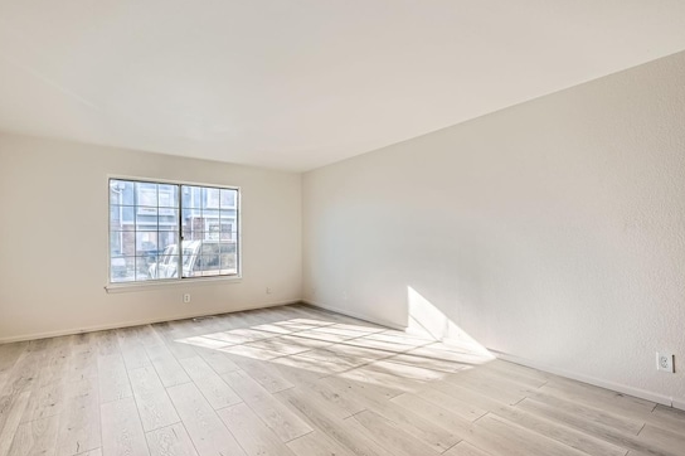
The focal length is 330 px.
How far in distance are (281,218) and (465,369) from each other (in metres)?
3.92

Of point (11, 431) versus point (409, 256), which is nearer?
point (11, 431)

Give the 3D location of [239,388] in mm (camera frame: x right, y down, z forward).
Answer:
(-811, 1277, 2557)

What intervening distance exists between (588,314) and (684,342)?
0.55 metres

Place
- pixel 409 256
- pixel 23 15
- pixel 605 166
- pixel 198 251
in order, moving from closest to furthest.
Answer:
pixel 23 15
pixel 605 166
pixel 409 256
pixel 198 251

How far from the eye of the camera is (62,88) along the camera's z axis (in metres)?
2.71

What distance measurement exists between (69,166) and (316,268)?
3.62 meters

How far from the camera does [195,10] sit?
184 centimetres

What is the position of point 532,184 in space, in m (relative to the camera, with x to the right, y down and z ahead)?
(1.72, -0.39, 2.99)

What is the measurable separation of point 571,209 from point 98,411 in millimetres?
3884

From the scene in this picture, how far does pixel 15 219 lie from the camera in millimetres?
3817

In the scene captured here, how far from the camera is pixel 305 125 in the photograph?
359cm

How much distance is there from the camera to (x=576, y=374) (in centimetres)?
265

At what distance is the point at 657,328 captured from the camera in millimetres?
2278

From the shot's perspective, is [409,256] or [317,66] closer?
[317,66]

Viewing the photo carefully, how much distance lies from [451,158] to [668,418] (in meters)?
2.72

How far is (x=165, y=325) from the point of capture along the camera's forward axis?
174 inches

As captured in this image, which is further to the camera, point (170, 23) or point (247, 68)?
point (247, 68)

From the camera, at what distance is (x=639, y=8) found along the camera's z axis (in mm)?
1838

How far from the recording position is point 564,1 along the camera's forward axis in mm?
1786

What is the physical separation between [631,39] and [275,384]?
345cm

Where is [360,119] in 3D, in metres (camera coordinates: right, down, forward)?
(0.19, -1.11, 3.44)

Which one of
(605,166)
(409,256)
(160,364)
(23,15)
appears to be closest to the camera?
(23,15)
